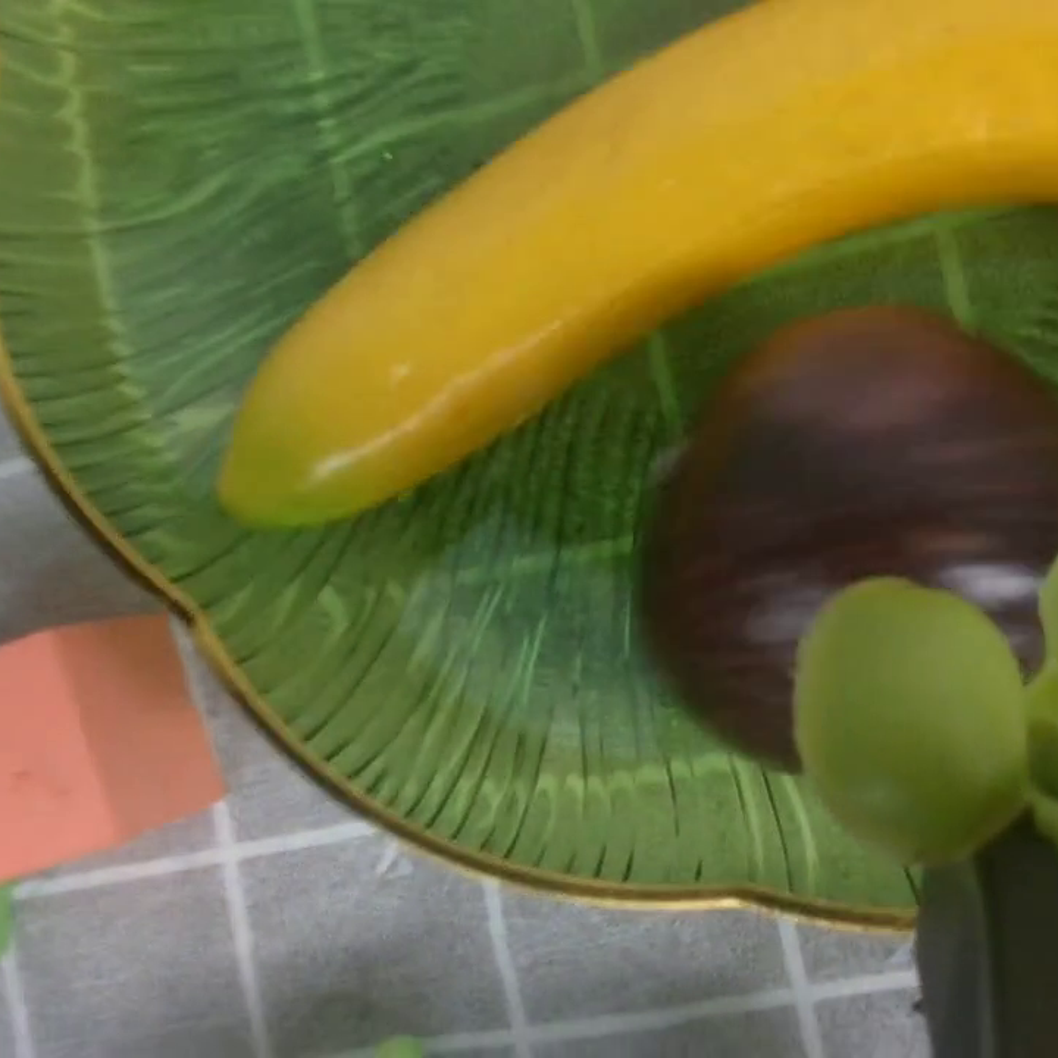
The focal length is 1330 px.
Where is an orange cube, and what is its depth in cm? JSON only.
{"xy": [49, 739], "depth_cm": 22.5}
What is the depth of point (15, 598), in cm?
26.8
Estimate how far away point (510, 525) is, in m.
0.229
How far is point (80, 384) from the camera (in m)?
0.222
